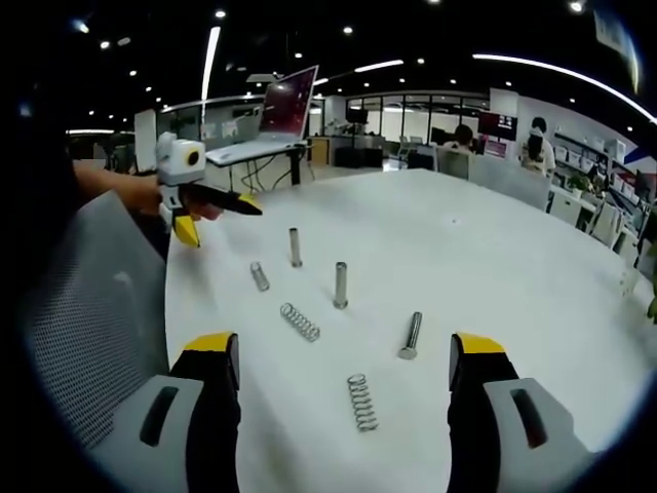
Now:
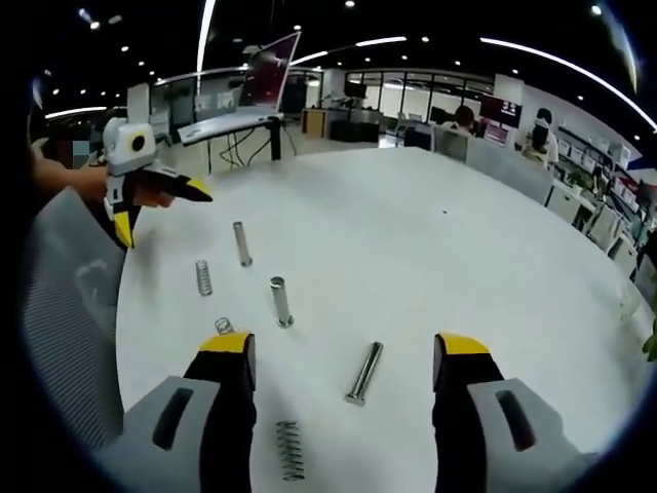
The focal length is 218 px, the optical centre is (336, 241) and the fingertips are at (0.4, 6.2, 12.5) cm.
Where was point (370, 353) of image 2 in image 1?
[413, 320]
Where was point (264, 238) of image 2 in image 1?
[307, 246]
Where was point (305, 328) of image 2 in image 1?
[357, 308]
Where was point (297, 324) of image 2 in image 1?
[350, 306]
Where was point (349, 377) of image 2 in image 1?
[399, 338]
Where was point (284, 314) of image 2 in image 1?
[342, 297]
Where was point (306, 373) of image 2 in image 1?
[364, 339]
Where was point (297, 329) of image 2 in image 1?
[351, 309]
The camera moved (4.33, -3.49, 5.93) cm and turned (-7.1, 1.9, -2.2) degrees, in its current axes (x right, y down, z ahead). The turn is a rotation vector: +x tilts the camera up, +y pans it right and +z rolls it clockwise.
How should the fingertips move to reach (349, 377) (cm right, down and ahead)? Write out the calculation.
Match in image 1: (399, 338)
Lens distortion: too large to triangulate
Depth by eye: about 15.5 cm
Right of the camera: about 1.0 cm
Down from the camera: about 11.3 cm
Offset = (right, down, depth) - fingertips = (1.0, 11.3, 15.5) - (0.4, 6.2, 12.5) = (0.6, 5.1, 3.0) cm
Between the fingers? no
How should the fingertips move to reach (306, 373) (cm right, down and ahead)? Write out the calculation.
Match in image 1: (364, 339)
Lens distortion: too large to triangulate
Depth by eye: about 15.6 cm
Right of the camera: about -2.5 cm
Down from the camera: about 11.0 cm
Offset = (right, down, depth) - fingertips = (-2.5, 11.0, 15.6) - (0.4, 6.2, 12.5) = (-2.9, 4.8, 3.1) cm
Between the fingers? no
